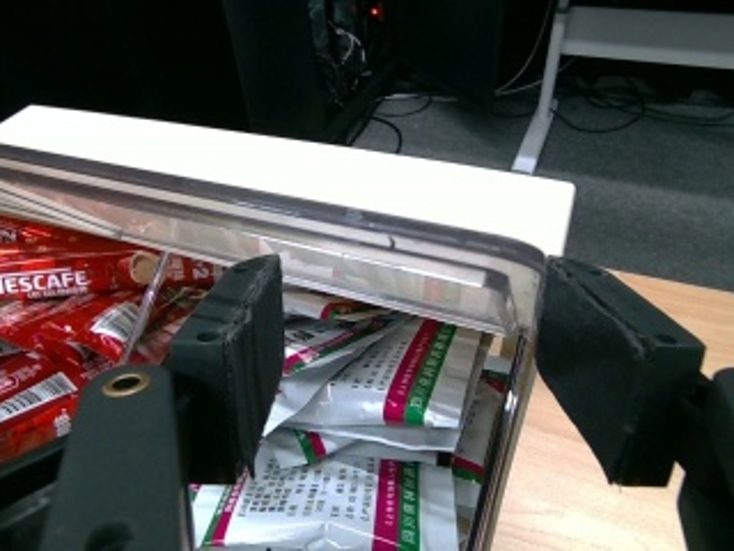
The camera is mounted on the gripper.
Input: Nearer to camera: the surface at (40, 230), or the surface at (381, 184)?
Output: The surface at (381, 184) is closer to the camera.
Input: Calculate the distance from the surface at (379, 138) to the white-and-green sachets at (391, 389).
Output: Roughly 1755mm in a straight line.
Input: Under 240mm from the camera, the white-and-green sachets at (391, 389)?
Output: yes
Input: Distance from the surface at (95, 70) to the surface at (90, 478)?
Output: I get 1300mm.
Input: Tell me the distance between the camera and the surface at (209, 74).
Output: 1385mm, roughly.
